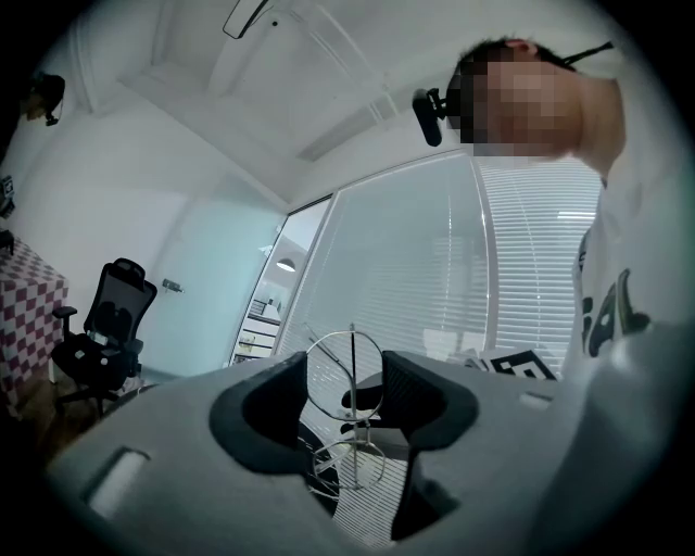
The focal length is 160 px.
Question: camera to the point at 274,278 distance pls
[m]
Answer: Roughly 2.152 meters from the viewpoint.

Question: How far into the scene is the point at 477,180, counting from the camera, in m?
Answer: The camera is 0.667 meters from the point at 477,180.

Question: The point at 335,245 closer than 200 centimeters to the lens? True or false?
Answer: True

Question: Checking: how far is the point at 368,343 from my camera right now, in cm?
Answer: Approximately 68.6 centimeters.

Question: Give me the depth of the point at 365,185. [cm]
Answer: Somewhere near 121.9 centimeters.

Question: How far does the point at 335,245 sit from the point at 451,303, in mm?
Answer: About 794 millimeters, straight-line.

